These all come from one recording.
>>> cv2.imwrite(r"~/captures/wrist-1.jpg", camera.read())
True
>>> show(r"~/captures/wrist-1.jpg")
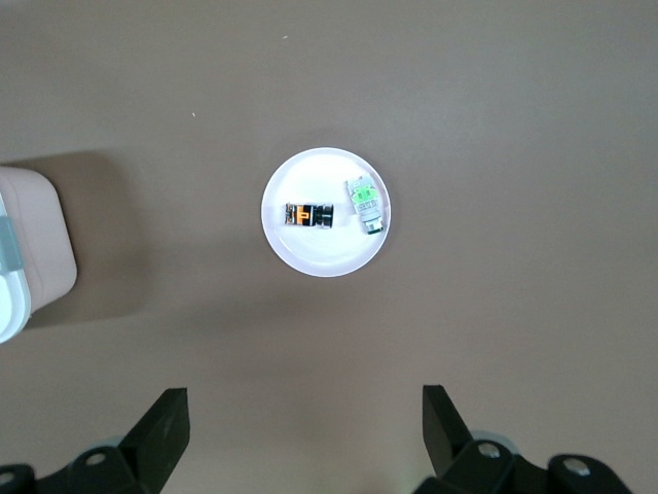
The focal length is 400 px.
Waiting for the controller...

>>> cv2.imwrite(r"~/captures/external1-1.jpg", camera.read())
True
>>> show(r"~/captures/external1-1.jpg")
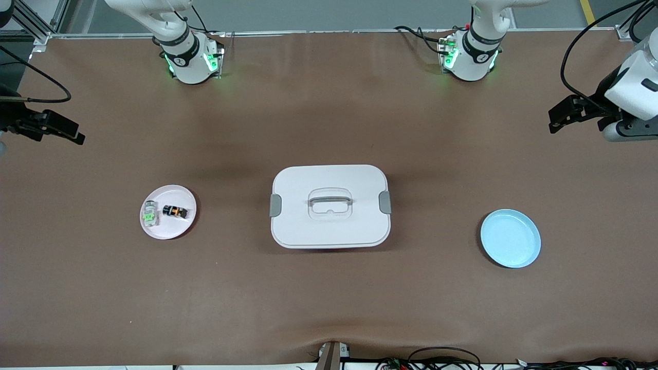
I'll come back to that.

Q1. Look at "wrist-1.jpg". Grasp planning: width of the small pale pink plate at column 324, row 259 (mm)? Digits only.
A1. 184

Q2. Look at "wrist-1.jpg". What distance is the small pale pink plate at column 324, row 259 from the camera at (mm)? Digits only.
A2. 590

